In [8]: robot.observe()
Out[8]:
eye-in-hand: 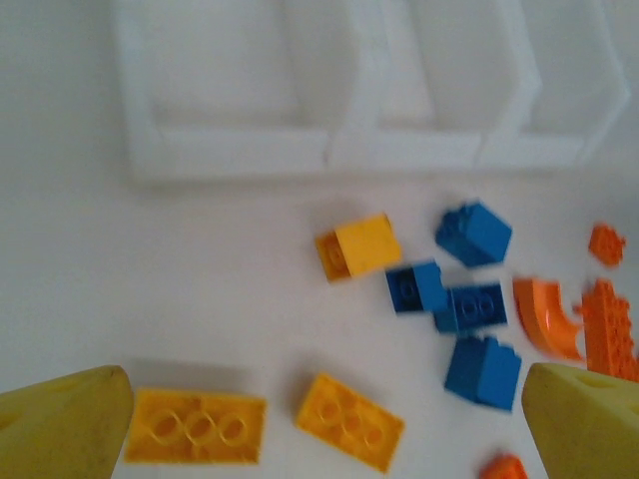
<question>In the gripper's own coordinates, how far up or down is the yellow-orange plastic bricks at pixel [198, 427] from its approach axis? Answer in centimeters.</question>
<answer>Approximately 9.2 centimeters down.</answer>
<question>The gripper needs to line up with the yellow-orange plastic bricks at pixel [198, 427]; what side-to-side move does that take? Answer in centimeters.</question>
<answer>6.1 centimeters left to line up with the yellow-orange plastic bricks at pixel [198, 427].</answer>
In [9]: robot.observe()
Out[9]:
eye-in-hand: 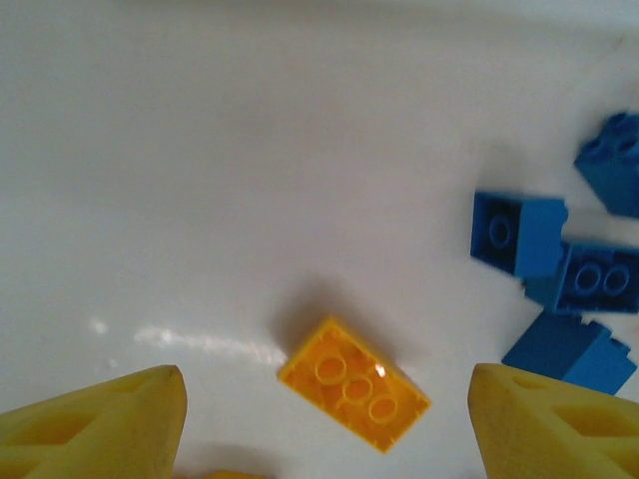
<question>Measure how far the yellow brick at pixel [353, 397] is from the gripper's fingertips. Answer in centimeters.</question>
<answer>My estimate: 7.8 centimeters.</answer>
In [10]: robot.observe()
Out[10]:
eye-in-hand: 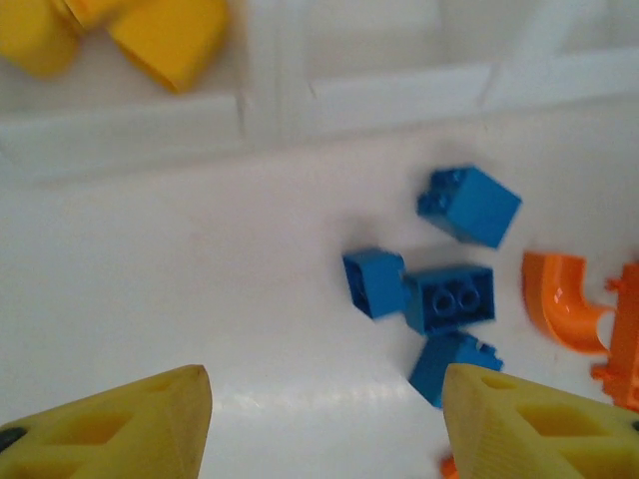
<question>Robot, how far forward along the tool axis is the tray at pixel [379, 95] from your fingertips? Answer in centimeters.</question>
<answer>11.9 centimeters along the approach axis.</answer>
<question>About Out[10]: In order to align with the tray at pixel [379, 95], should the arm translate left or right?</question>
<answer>right</answer>
